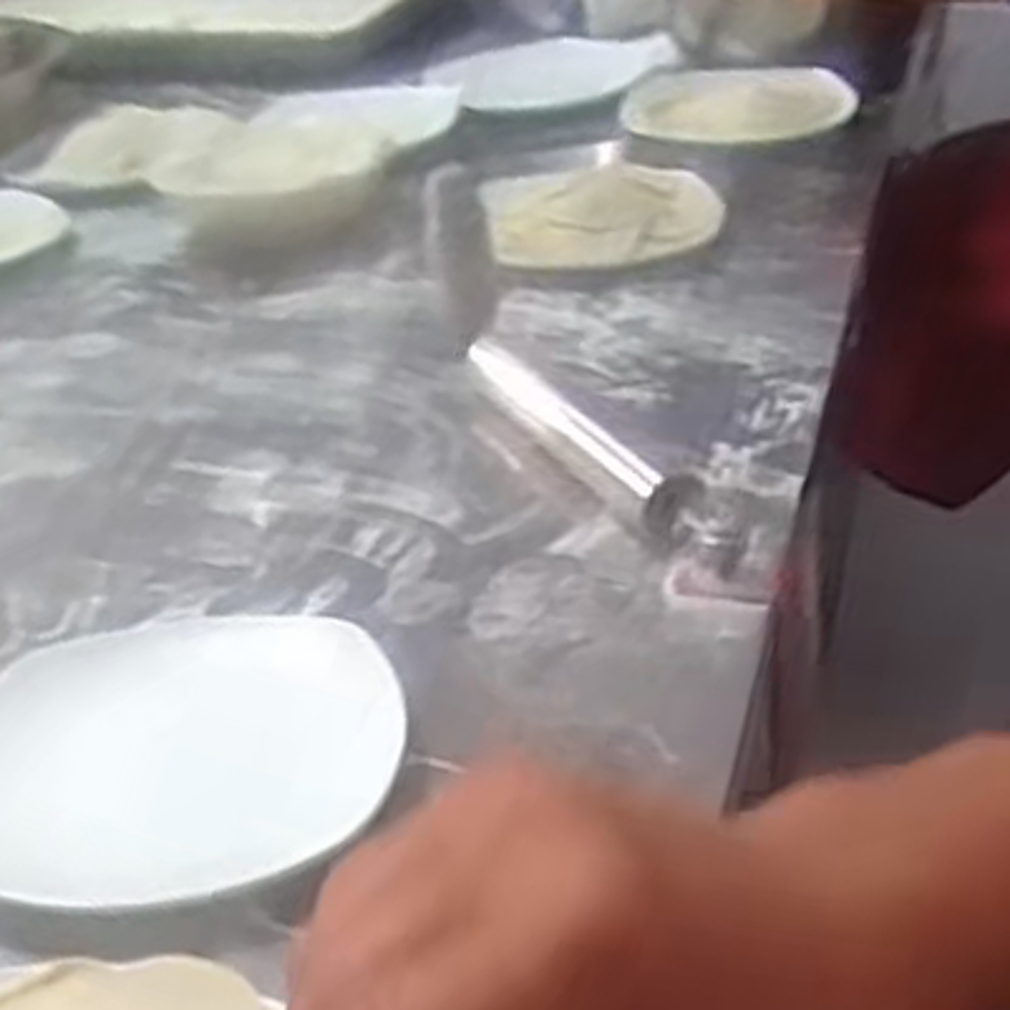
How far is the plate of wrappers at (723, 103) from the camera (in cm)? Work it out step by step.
Opposite edges: (619, 107), (857, 107)
Actual span ~ 19.6 cm
Span in the image = 857 - 619 = 238 px
Focal length ~ 1680 px
Distance from the camera = focal length * actual span / span in the image = 1680 * 19.6 / 238 = 138.4 cm
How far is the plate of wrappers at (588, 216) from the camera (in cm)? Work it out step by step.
Opposite edges: (488, 236), (722, 198)
Actual span ~ 16.5 cm
Span in the image = sqrt((722 - 488)**2 + (236 - 198)**2) = 237 px
Distance from the camera = focal length * actual span / span in the image = 1680 * 16.5 / 237 = 117.0 cm
